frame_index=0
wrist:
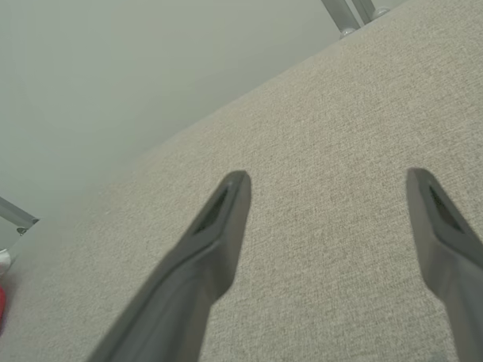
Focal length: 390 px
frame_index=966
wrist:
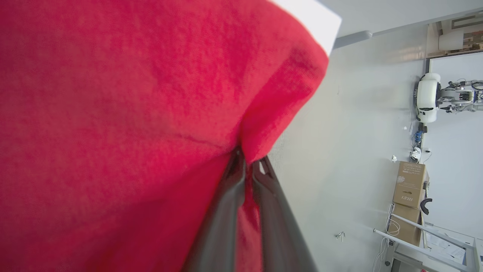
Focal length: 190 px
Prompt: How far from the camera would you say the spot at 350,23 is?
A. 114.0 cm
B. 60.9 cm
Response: B

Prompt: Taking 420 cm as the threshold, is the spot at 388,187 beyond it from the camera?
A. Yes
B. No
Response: B

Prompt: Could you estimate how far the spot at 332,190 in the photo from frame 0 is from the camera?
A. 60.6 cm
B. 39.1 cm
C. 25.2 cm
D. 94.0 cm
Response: C

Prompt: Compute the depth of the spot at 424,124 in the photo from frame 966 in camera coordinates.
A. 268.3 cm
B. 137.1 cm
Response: A

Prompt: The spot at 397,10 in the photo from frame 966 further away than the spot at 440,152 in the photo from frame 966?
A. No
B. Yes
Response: A

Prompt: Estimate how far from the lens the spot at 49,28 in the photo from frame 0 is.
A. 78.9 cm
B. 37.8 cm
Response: A

